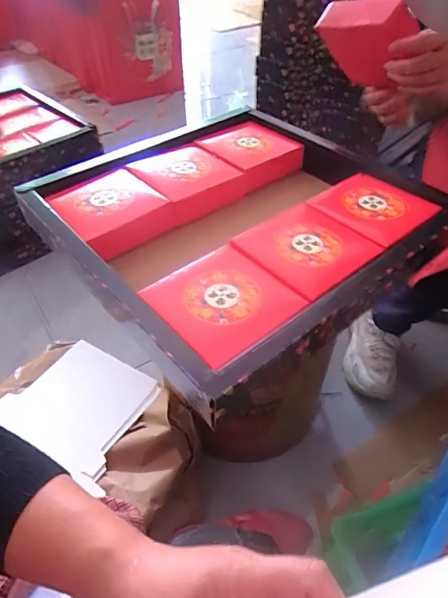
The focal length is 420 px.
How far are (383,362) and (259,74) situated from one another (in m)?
0.985

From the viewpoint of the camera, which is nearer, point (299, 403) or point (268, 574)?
point (268, 574)

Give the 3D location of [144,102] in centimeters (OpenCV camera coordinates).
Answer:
(-40.7, -99.9, 212.6)

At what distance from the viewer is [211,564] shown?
0.222m

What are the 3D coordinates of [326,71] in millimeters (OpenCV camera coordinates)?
(284, -631, 1157)

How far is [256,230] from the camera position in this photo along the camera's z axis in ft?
1.733

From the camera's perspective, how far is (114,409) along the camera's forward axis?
2.407 feet

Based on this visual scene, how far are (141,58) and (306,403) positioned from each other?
213.2 centimetres

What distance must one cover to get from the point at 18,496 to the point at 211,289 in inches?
9.54

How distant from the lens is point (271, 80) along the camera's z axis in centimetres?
133.3

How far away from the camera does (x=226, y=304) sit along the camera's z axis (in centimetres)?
42.2

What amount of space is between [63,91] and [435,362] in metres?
2.181

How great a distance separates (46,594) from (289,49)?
52.03 inches

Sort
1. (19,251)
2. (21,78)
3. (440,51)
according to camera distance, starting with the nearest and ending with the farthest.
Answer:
(440,51), (19,251), (21,78)

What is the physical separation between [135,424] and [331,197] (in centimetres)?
44.9

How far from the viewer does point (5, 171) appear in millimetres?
1053

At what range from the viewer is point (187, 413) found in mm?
689

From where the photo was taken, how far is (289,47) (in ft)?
3.904

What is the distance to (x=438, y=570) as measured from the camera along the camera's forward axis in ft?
0.972

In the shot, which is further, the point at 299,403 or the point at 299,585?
the point at 299,403

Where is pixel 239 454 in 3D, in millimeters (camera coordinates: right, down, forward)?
(27, 273, 735)

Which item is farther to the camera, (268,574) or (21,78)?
(21,78)

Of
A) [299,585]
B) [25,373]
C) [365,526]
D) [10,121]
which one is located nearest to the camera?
[299,585]
